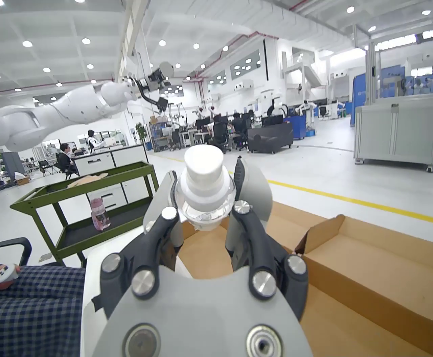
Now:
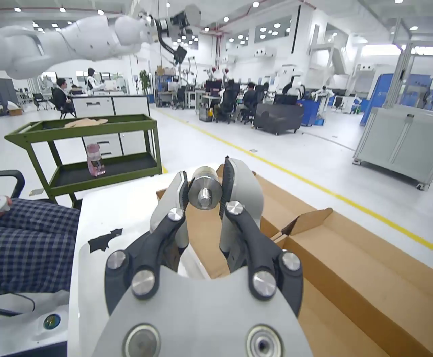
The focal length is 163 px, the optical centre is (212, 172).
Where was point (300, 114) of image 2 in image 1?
[290, 129]
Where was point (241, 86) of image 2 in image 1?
[229, 118]
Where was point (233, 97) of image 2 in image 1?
[223, 129]
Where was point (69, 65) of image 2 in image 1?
[67, 131]
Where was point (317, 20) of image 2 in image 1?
[282, 47]
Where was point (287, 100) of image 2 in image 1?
[274, 120]
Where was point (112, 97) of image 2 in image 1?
[111, 152]
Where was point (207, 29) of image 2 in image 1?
[188, 78]
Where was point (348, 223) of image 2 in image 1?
[364, 226]
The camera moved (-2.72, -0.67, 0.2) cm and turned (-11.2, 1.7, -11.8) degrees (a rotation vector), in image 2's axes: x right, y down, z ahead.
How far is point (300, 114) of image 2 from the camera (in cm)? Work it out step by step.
In image 1: (290, 129)
Lens distortion: small
Without the rotation = (290, 129) rotated by (11.2, -1.7, 11.8) degrees = (300, 112)
Parallax in y = 112 − 114 = -2 px, too small to triangulate
Depth by eye ≈ 337.8 cm
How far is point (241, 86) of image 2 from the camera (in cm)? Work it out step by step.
In image 1: (229, 118)
Lens distortion: small
Without the rotation = (229, 118) rotated by (11.2, -1.7, 11.8) degrees = (240, 85)
Parallax in x = 240 − 241 = -1 px, too small to triangulate
Depth by eye ≈ 448.1 cm
